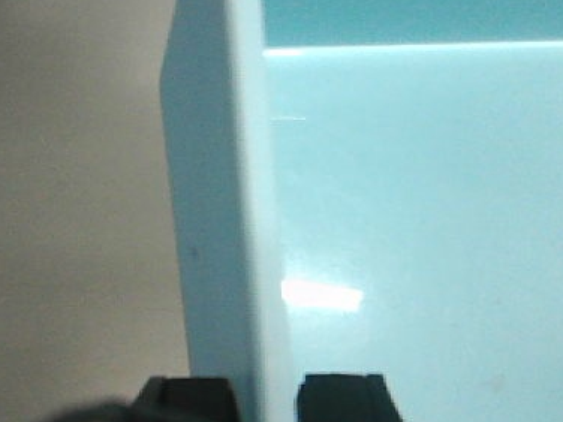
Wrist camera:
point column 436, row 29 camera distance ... 23.1 cm
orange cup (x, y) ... no orange cup in view
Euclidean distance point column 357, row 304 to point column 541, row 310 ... 5.2 cm
